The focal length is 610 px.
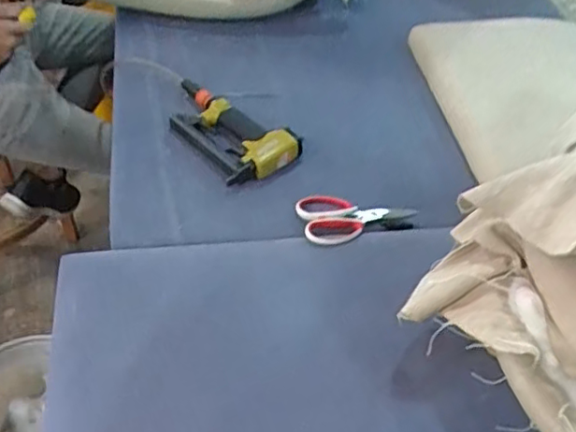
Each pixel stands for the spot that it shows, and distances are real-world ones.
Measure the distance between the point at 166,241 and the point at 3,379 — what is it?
2.120ft

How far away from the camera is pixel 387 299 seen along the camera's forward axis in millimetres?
811

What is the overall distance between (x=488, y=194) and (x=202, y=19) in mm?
754

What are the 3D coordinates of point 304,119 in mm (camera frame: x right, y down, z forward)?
(28, -166, 1042)

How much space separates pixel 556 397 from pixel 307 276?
35.7 centimetres

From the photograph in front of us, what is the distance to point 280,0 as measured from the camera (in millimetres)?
1152

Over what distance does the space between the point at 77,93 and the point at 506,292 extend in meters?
1.107

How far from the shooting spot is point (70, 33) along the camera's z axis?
4.018 ft

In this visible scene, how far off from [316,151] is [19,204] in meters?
0.831

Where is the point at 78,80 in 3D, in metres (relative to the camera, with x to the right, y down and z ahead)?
(-0.470, -0.302, 1.362)

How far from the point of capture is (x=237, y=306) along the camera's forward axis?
804mm

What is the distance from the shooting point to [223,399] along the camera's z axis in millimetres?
724

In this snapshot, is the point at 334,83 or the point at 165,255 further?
the point at 334,83

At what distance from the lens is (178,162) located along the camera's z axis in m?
0.972

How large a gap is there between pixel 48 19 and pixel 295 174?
22.36 inches

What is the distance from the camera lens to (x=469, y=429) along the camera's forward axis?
0.722 metres

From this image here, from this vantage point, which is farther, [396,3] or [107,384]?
[396,3]

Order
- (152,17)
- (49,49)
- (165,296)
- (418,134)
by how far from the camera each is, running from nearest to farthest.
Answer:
(165,296) → (418,134) → (152,17) → (49,49)

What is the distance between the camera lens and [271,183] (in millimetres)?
943

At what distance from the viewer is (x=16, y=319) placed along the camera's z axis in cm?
168.8

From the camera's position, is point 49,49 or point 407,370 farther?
point 49,49

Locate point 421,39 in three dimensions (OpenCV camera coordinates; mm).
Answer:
(252, -334, 1154)

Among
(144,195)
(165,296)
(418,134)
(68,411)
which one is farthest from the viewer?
(418,134)
